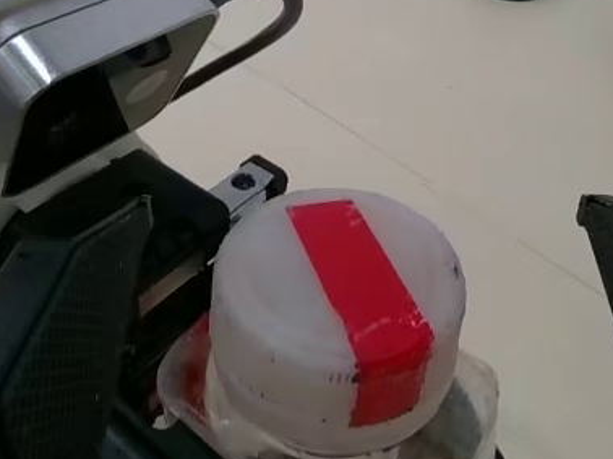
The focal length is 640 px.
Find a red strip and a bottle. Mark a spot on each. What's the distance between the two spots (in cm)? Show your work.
Red strip: at (386, 328), depth ≈ 9.4 cm
Bottle: at (321, 375), depth ≈ 9.2 cm
Difference across the image ≈ 1.1 cm
Depth difference = 9.4 - 9.2 = 0.2 cm
Distance = sqrt(difference across the image^2 + depth difference^2) = sqrt(1.1^2 + 0.2^2) = 1.1 cm
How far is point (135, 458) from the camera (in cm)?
11.6
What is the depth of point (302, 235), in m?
0.111
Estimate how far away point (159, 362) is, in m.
0.129
